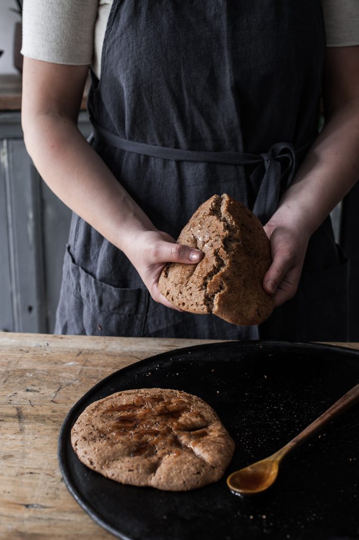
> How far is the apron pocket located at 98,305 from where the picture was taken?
roughly 127.5 cm
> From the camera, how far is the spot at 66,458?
roughly 95.0 cm
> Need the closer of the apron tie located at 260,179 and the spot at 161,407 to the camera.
the spot at 161,407
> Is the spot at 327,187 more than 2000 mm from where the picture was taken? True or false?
false
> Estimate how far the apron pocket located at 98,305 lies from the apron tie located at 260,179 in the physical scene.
roughly 30.4 cm
